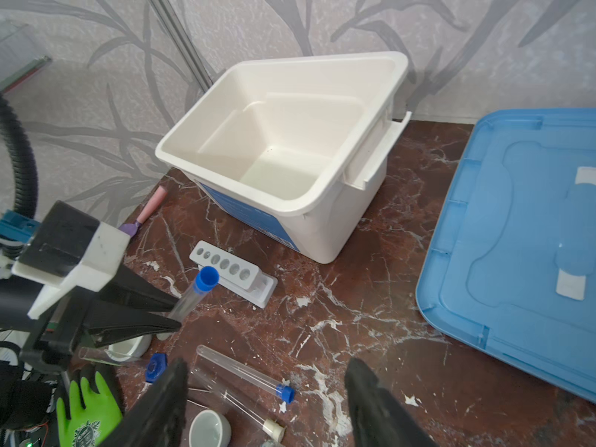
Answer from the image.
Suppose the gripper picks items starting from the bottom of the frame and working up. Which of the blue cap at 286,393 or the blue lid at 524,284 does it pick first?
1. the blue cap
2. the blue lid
1. the blue cap

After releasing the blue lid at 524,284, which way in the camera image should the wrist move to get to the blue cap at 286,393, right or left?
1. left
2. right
1. left

